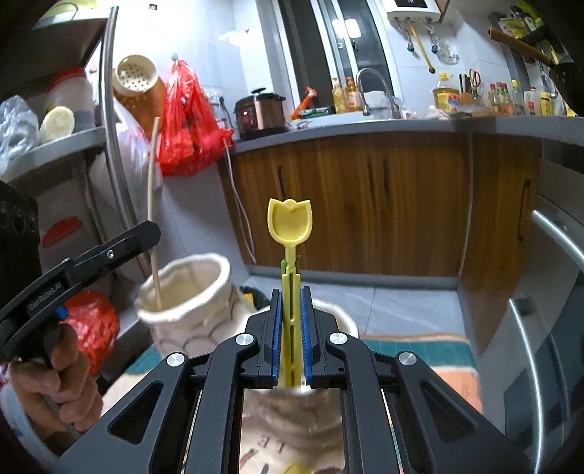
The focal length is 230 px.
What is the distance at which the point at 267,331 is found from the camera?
0.085 metres

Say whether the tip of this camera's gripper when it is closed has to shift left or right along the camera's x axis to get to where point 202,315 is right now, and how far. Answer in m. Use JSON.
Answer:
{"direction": "left", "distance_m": 0.057}

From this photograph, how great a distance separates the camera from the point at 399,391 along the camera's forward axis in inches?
2.26

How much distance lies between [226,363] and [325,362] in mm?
34

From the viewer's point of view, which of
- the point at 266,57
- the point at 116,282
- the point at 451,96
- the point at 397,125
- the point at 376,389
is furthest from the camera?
the point at 266,57

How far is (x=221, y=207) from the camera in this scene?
118.4cm

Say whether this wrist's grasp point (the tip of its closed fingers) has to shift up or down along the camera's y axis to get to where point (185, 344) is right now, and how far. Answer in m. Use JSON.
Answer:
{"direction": "down", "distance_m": 0.030}

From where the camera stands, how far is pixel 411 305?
0.916 m

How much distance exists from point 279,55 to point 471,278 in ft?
6.077

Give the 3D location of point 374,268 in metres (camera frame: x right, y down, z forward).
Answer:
(0.396, 0.129, 1.028)

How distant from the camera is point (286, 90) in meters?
1.404

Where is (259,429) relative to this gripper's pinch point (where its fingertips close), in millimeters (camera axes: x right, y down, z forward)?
(-33, 148, 32)

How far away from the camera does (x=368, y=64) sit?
113.0 cm

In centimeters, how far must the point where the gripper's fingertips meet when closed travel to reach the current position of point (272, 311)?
3.3

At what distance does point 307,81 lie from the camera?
134.1 centimetres

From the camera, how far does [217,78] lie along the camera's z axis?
40.44 inches

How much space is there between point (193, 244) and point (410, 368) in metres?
1.087

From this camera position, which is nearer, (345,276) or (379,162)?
(379,162)

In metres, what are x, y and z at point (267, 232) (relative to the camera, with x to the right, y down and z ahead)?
(-0.130, -0.047, 1.185)

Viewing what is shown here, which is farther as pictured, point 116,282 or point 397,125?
point 397,125

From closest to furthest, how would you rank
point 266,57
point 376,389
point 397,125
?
point 376,389 → point 397,125 → point 266,57

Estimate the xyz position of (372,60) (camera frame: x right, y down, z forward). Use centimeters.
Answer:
(55.5, -125.3, 110.7)

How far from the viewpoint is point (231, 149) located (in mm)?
1017

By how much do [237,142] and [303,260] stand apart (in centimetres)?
73.1

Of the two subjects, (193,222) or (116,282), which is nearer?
(116,282)

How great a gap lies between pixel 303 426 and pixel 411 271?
1.012 meters

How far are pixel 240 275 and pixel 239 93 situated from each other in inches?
46.50
